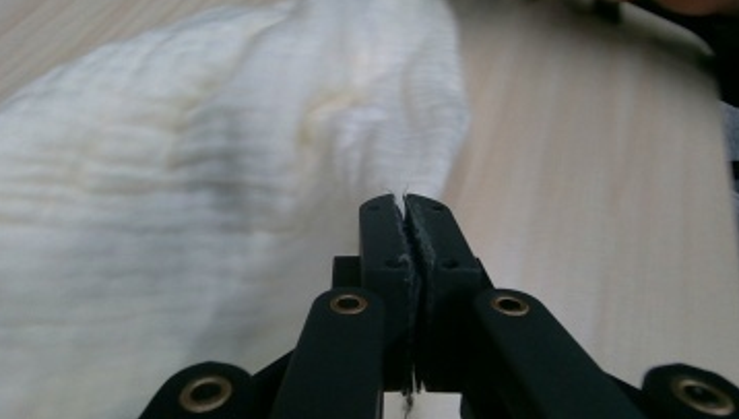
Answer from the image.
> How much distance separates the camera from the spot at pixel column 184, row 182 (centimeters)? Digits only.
16.7
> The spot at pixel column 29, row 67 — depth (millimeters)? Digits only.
177
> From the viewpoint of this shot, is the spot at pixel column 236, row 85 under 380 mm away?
Yes
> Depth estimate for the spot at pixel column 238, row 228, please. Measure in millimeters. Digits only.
163
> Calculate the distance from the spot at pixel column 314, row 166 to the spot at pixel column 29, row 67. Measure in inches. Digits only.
4.9
